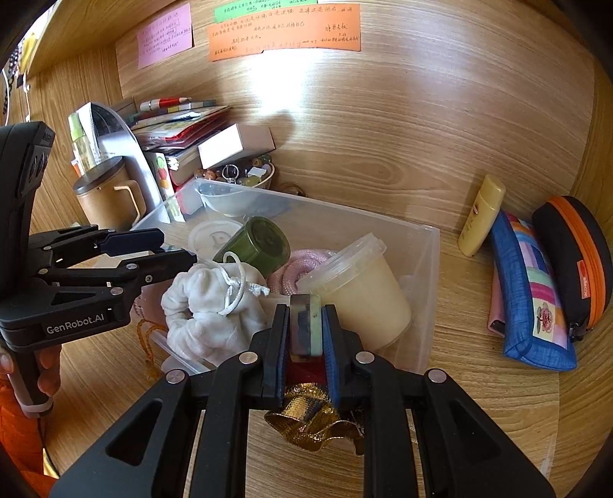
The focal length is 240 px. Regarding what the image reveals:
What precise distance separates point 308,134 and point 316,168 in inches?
1.88

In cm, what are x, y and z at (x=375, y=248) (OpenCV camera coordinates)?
(4.3, -0.4, 13.8)

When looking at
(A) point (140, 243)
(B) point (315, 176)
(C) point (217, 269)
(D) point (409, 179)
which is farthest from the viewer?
(B) point (315, 176)

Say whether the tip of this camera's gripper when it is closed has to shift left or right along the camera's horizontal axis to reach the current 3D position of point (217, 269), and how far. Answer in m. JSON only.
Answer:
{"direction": "left", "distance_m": 0.042}

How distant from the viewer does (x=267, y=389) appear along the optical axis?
0.07m

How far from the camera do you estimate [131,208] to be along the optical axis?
0.27 m

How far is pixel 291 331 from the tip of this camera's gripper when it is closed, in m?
0.03

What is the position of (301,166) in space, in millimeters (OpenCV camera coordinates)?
(-2, -121, 309)

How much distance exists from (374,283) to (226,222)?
16.3 centimetres

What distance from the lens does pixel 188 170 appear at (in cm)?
27.0

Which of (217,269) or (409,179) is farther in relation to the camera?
(409,179)

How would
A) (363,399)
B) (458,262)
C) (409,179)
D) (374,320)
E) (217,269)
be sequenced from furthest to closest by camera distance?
(409,179)
(458,262)
(374,320)
(217,269)
(363,399)

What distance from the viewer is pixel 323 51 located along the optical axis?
0.635ft

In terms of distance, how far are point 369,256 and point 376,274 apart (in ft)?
0.04

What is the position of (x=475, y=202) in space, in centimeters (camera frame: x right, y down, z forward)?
(20.1, -6.0, 21.7)

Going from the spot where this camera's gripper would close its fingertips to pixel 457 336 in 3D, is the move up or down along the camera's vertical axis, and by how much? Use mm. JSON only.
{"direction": "down", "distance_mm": 40}

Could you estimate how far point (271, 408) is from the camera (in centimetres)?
6.4

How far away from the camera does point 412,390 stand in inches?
2.49

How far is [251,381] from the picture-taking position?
0.226 ft

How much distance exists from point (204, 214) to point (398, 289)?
269 millimetres

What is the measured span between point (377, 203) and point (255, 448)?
0.997 feet

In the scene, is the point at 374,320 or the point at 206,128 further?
the point at 206,128

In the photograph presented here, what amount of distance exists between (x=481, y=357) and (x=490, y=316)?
0.05m

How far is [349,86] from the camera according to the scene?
215mm

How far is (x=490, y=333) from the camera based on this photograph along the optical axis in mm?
172

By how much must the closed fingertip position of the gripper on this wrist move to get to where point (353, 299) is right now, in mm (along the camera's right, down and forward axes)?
(28, -10, 6)

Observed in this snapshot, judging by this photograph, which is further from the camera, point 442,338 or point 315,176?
point 315,176
